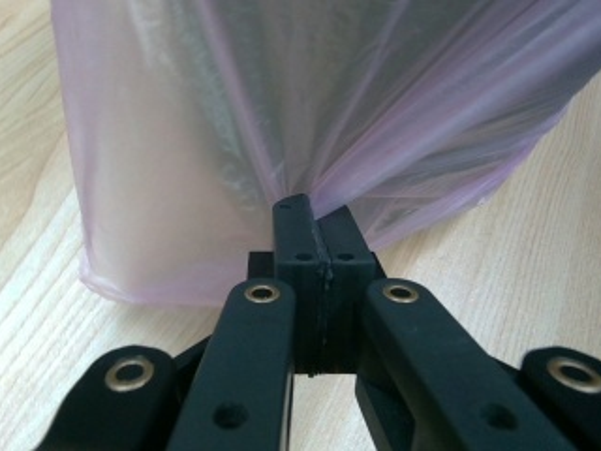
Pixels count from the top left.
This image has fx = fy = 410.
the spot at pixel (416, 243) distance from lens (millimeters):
186
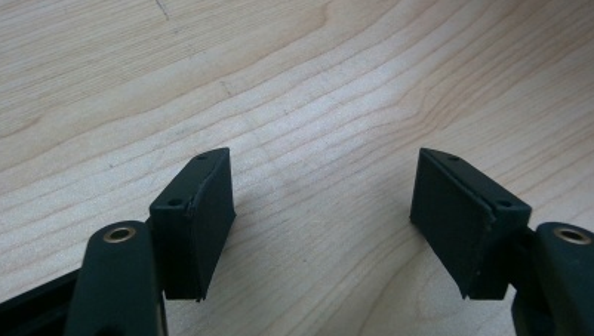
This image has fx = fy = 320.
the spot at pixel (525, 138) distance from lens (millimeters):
123
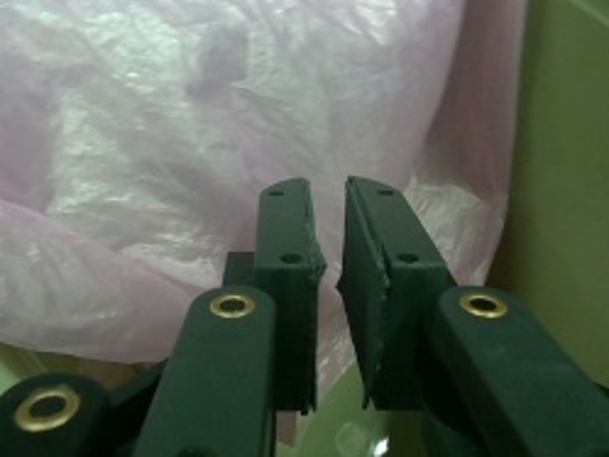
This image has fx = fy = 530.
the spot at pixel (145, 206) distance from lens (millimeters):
173
